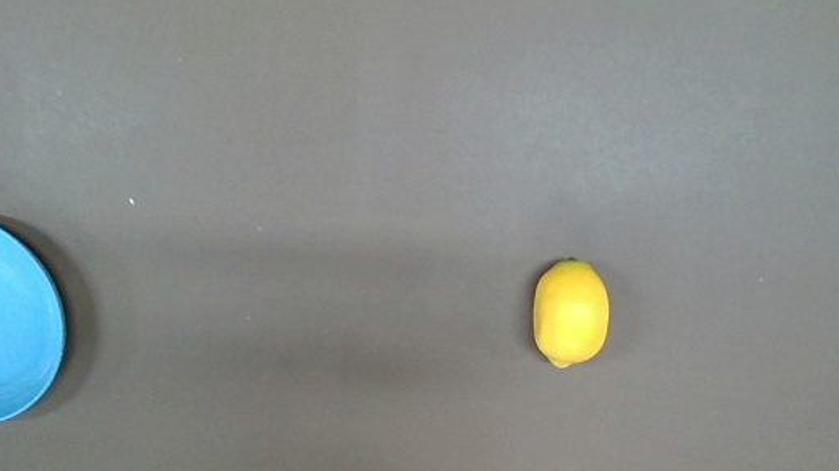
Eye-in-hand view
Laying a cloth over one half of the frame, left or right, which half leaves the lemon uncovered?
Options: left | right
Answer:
left
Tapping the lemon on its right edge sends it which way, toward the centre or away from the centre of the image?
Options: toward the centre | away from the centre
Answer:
toward the centre
